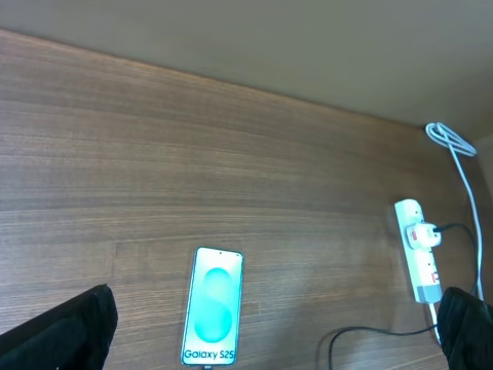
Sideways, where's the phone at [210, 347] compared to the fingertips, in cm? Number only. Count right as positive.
-9.0
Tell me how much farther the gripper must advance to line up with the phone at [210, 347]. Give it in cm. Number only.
21.3
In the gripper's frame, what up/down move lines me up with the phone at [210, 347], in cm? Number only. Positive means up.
-29.4
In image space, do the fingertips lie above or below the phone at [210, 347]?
above
